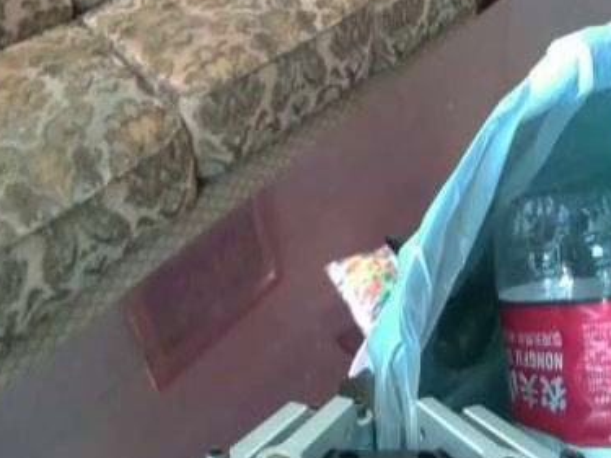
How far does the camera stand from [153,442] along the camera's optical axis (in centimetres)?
58.5

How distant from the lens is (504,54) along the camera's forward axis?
38.65 inches

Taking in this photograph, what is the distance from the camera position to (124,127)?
109.5 cm

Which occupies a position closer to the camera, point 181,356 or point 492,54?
point 181,356

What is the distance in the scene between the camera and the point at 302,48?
1238 millimetres

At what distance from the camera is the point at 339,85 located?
1.342m

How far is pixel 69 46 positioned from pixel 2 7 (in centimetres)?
19.1

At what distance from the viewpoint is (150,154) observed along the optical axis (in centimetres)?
109.5

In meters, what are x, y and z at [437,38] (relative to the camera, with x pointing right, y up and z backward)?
(0.384, 0.417, -1.502)

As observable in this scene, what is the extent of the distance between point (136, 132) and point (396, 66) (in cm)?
71.2

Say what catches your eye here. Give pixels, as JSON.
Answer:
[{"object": "bottle", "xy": [575, 365]}]

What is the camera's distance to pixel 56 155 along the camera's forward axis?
104.4cm

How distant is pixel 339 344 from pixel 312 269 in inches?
4.25

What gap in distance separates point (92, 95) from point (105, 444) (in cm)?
72.8

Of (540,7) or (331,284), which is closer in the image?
(331,284)

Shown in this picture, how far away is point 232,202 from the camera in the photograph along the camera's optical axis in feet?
4.154

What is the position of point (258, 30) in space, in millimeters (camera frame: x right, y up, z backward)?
(-107, 347, -1231)

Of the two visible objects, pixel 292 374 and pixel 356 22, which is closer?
pixel 292 374
